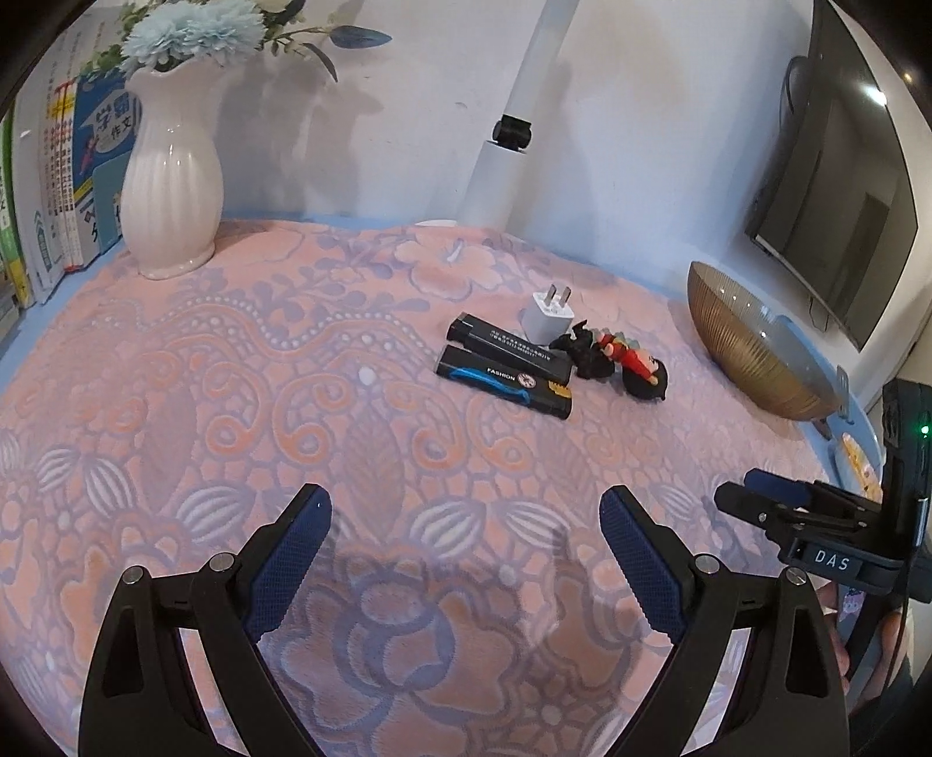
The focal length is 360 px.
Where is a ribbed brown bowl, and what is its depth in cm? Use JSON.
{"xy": [758, 353], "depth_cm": 24.2}
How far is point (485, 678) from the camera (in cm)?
9.5
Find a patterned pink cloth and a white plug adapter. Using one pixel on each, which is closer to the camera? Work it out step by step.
Patterned pink cloth: pixel (464, 611), depth ≈ 11.3 cm
White plug adapter: pixel (548, 316), depth ≈ 23.1 cm
Depths: 11.3 < 23.1
Answer: patterned pink cloth
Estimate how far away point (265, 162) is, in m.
0.294
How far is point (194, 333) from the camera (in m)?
0.164
